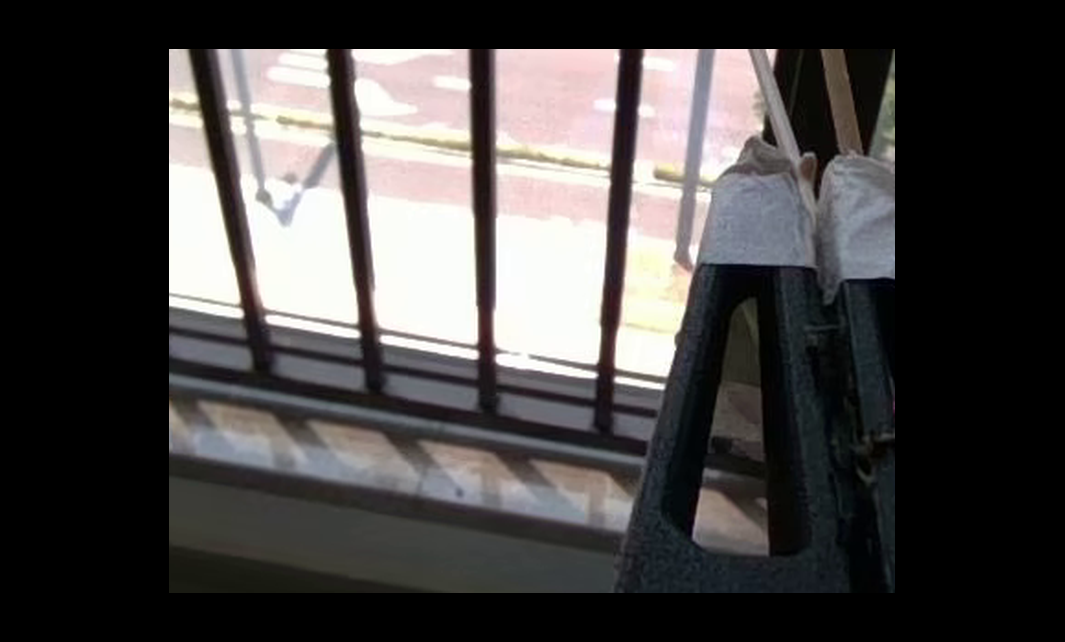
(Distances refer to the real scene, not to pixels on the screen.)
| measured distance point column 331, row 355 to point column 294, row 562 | 0.9 feet |
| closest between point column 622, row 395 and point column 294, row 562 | Point column 622, row 395 |
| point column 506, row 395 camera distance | 4.3 feet |
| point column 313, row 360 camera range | 4.5 feet |
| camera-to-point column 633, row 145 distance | 3.4 feet |
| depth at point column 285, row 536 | 4.7 feet |
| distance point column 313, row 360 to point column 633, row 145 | 1.6 feet |
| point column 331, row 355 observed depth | 4.5 feet |
